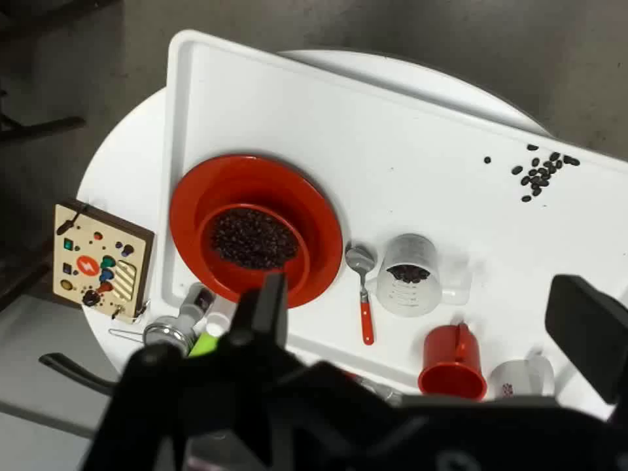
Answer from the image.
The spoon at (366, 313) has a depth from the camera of 723 mm.
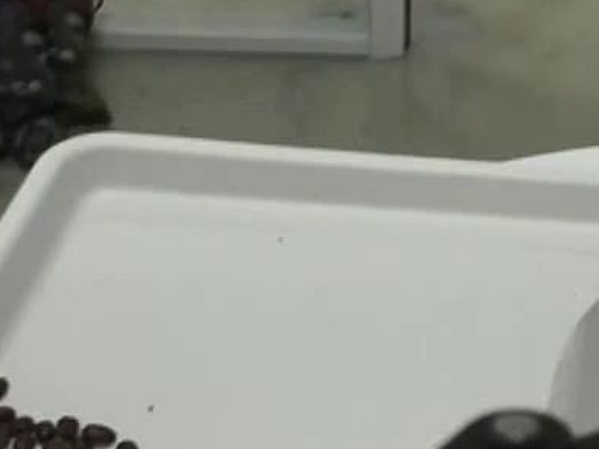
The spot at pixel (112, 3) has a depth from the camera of 2257 mm.
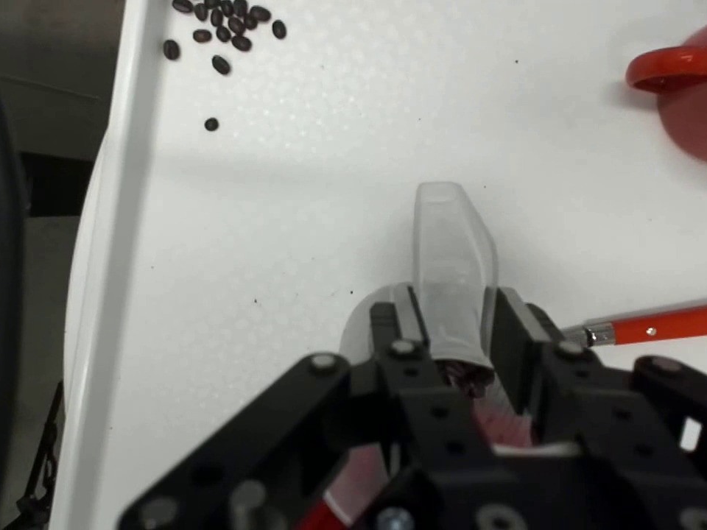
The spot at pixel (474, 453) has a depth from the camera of 88 mm.
